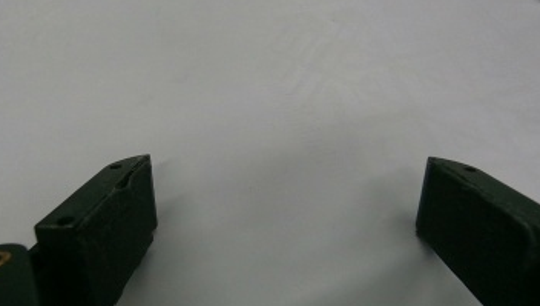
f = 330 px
Operator: What is the distance between the camera and point 126,76? Round it. Tell me briefly.
Robot: It's about 0.14 meters away.
Operator: What is the distance between the camera and point 318,211? Round it. Tell me briefly.
Robot: It's about 0.11 meters away.
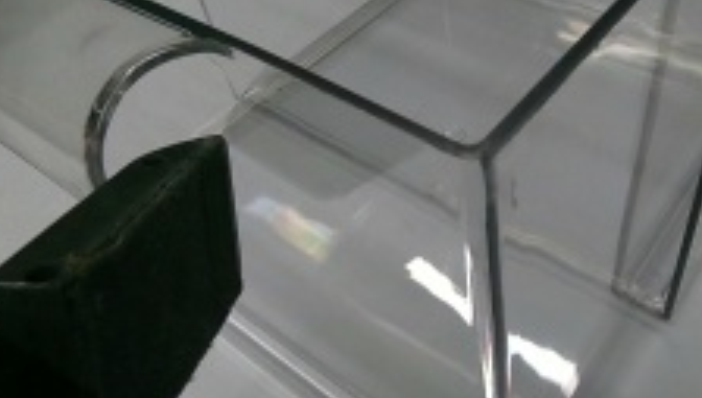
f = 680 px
Operator: What is the distance between the camera and point 267,20? Round it. Tell me briefly.
Robot: It's about 0.22 meters away.
Operator: What is the distance between the camera and point 205,236? Round it. Tell me briefly.
Robot: It's about 0.09 meters away.
